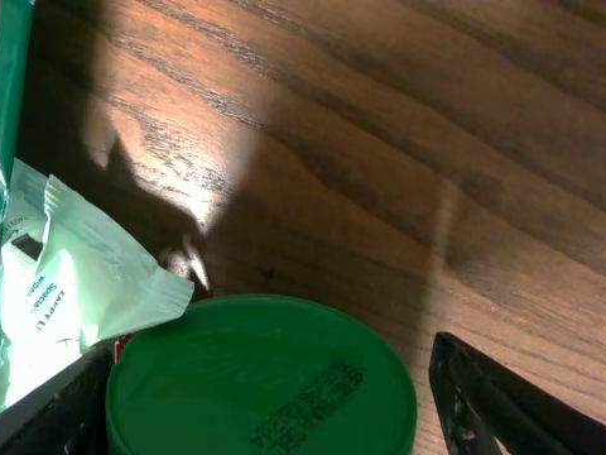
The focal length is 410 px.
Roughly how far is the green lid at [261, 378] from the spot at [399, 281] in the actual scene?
5.2cm.

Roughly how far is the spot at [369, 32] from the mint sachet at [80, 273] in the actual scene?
9.1cm.

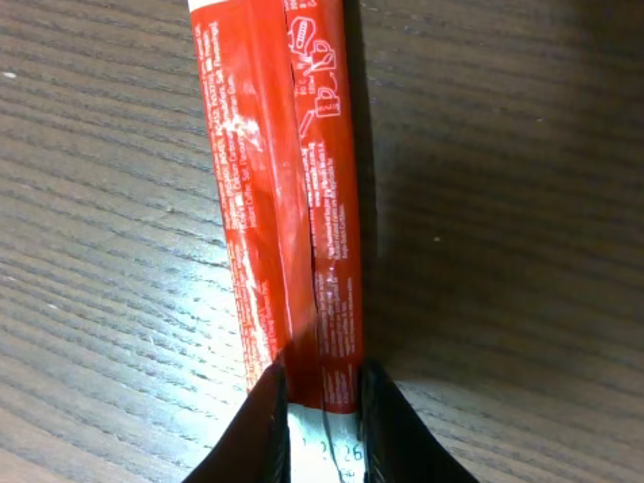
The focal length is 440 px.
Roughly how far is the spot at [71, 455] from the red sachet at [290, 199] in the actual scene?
10.3cm.

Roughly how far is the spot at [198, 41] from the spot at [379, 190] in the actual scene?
4.8cm.

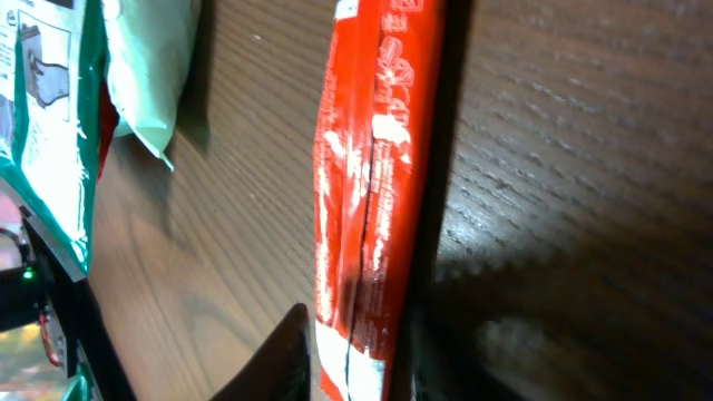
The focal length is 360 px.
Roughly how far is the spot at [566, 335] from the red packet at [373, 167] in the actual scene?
5.3cm.

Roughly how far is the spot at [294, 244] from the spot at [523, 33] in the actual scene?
9.4cm.

